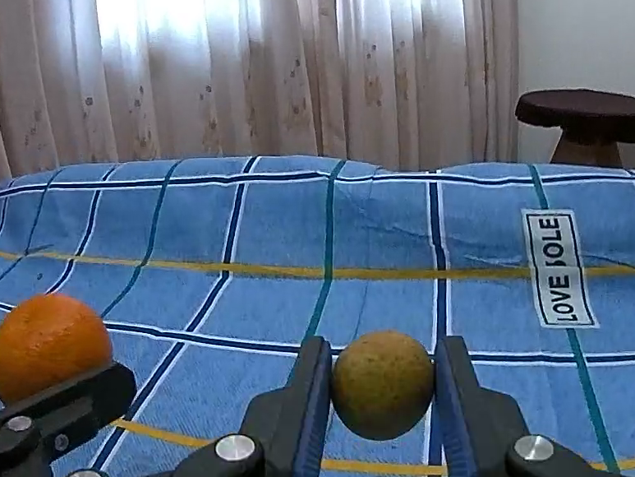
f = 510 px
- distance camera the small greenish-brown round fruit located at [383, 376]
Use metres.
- 0.111 metres
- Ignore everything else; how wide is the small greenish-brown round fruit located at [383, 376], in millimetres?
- 24 millimetres
